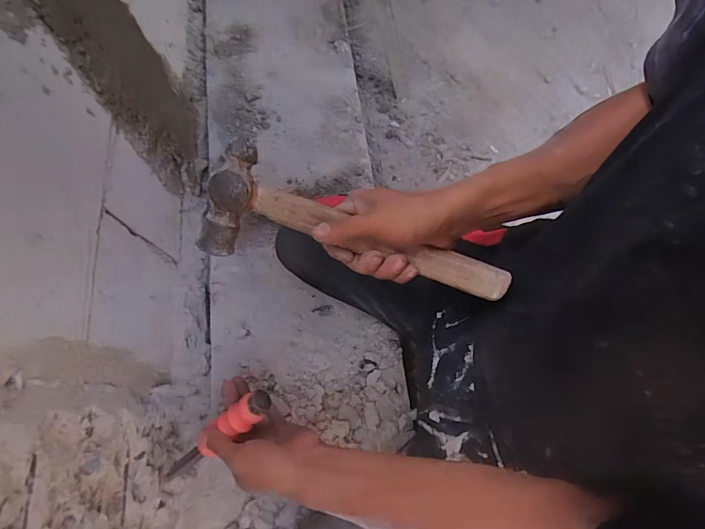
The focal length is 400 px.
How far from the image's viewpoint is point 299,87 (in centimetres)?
81.8

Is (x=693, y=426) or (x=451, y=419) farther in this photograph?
(x=451, y=419)

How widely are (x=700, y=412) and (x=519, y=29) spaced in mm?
1072

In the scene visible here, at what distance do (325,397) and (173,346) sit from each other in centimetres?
23.8

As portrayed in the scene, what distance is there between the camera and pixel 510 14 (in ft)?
3.37

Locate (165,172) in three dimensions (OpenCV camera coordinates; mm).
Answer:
(-301, -147, 648)

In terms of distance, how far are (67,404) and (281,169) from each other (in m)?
0.50

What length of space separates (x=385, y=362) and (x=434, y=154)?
0.51m

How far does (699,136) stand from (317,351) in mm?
533

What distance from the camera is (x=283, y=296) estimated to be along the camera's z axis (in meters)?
0.68

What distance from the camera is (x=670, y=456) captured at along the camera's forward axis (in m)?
0.21

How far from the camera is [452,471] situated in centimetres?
36.0

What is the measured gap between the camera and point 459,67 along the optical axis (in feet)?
3.29

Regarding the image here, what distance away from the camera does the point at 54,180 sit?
40.7 cm

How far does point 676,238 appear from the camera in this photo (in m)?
0.21

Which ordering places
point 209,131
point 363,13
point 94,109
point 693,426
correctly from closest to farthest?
point 693,426 → point 94,109 → point 209,131 → point 363,13

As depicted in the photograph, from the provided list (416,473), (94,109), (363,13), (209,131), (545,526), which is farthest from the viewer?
(363,13)

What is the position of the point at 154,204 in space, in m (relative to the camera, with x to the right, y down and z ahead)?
(-0.300, -0.091, 0.613)

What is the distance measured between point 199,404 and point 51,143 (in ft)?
1.30

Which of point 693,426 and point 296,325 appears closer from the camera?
point 693,426

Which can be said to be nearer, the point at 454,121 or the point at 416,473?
the point at 416,473

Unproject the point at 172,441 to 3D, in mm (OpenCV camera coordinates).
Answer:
(-245, 241, 550)

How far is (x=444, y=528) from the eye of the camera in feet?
1.08
